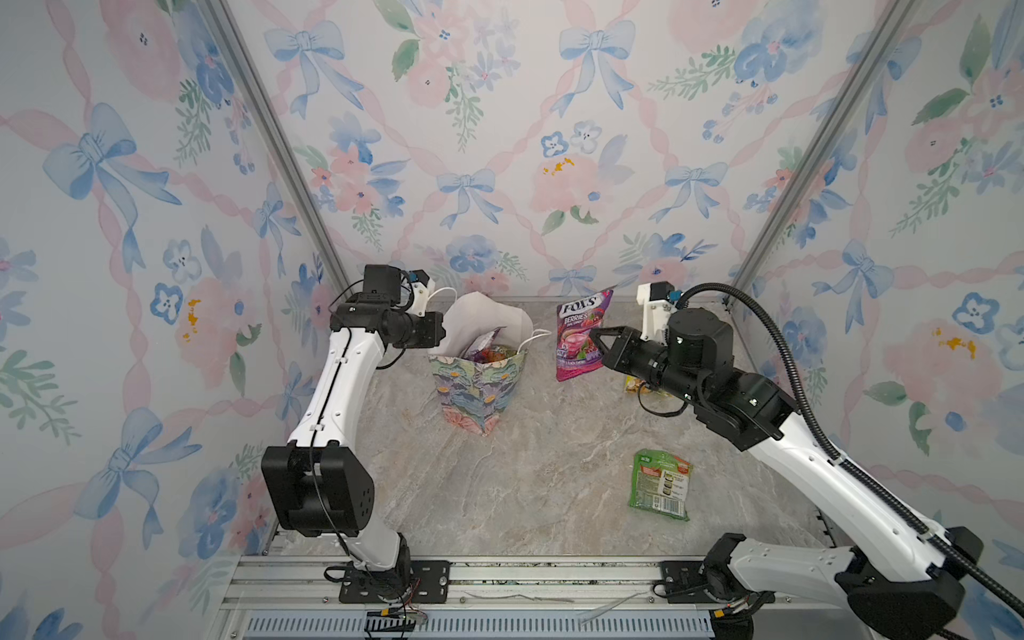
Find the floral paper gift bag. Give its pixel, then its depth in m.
(477, 393), 0.825 m
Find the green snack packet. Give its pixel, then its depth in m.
(661, 481), 0.874 m
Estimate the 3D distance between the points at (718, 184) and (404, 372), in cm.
92.8
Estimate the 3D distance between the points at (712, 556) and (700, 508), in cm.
16.4
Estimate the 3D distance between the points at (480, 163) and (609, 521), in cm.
85.7
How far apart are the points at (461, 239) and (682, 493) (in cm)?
83.0
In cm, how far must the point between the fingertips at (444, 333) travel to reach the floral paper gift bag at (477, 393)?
14.3
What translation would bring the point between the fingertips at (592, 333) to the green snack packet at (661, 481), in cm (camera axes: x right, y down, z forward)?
19.1, 32.2, 20.7
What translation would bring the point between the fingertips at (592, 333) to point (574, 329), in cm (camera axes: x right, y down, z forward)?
-2.4, -0.6, 3.7
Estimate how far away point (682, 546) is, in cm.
79.9
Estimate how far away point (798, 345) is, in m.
0.981
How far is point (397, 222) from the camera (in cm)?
105.9
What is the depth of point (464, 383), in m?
0.816
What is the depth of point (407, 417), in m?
0.978
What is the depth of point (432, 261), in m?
1.159
